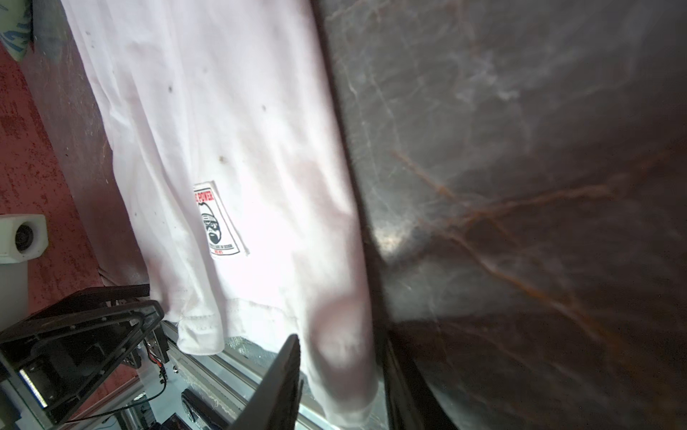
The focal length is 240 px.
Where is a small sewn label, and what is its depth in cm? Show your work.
Pixel: (220, 232)
Edge pixels: (198, 184), (229, 254)
Size in pixels = sqrt((229 - 198)**2 + (254 - 184)**2) = 77 px
Physical size ~ 3.7 cm
Depth = focal length * physical size / size in pixels = 240 * 3.7 / 77 = 11.5 cm
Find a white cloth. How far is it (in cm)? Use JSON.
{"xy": [206, 75], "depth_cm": 9.8}
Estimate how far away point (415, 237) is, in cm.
7.7
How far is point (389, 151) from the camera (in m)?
0.074
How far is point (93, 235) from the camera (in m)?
0.458
